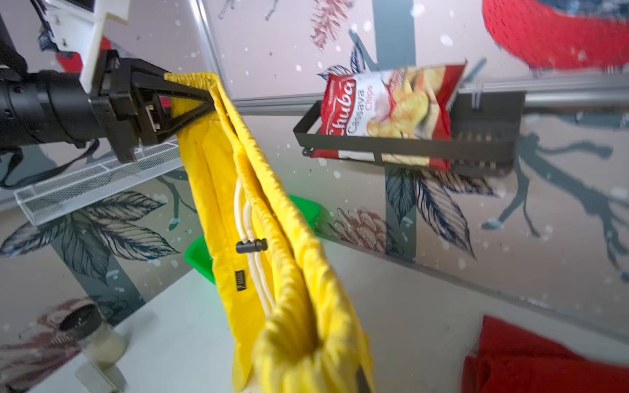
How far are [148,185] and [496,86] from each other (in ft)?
2.838

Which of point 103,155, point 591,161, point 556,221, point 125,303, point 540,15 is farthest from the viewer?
point 125,303

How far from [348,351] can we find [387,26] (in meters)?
0.577

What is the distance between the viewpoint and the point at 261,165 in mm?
165

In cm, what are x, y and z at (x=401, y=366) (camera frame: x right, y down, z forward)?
(16.6, 29.8, 46.4)

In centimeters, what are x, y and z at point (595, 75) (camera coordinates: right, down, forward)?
(39.9, -16.1, 32.7)

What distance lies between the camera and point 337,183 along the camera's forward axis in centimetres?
75.3

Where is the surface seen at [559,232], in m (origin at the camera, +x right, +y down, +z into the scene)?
(0.474, 0.066, 0.455)

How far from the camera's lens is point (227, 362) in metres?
0.535

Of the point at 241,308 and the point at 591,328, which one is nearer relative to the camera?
the point at 241,308

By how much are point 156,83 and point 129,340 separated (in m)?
0.651

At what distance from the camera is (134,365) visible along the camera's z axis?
57.0cm

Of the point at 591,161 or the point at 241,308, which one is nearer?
the point at 241,308

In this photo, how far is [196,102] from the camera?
28.3 cm

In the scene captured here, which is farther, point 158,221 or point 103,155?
point 158,221

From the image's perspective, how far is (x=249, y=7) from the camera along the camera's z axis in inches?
26.09

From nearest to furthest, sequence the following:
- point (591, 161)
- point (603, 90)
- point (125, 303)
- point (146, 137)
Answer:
point (146, 137)
point (603, 90)
point (591, 161)
point (125, 303)

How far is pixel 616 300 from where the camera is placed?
44.2 cm

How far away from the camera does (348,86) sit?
0.491 meters

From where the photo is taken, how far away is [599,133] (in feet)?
1.196

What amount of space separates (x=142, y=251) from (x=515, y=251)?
976mm

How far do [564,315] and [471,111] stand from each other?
0.448 m

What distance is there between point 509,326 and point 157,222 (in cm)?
91.4
